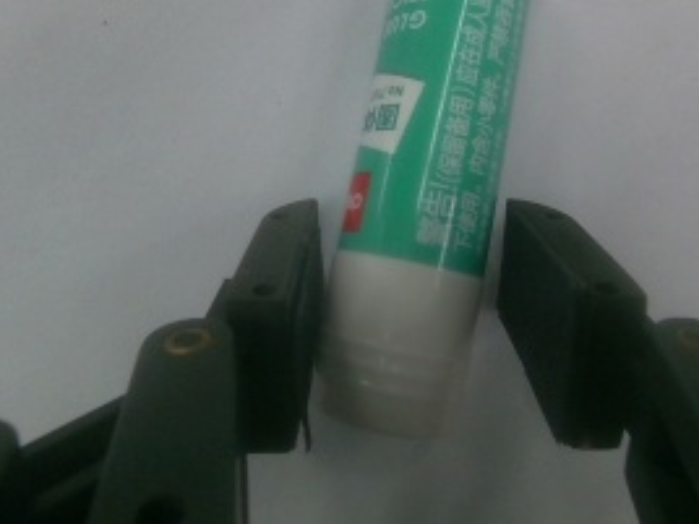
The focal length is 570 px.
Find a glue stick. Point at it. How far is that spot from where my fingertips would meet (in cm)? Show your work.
Where the fingertips would meet: at (406, 249), depth: about 11.4 cm
Glue stick: at (431, 196), depth: about 7.7 cm
Ahead = object depth - fingertip depth = 7.7 - 11.4 = -3.7 cm
Right of the fingertips: about 0.0 cm
Down from the fingertips: about -0.9 cm
Total distance = sqrt(ahead^2 + right^2 + down^2) = sqrt((-3.7)^2 + 0.0^2 + (-0.9)^2) = 3.8 cm
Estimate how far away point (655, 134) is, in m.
0.115
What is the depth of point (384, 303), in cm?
7.8
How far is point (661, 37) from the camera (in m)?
0.117
